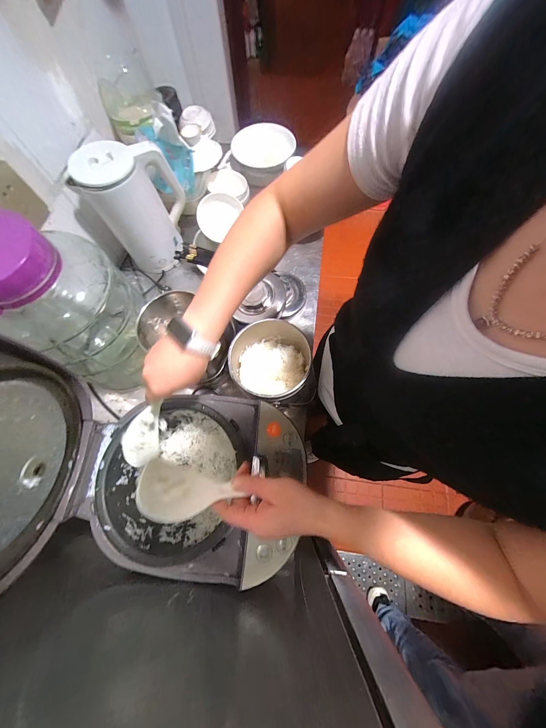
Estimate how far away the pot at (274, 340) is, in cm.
48.8
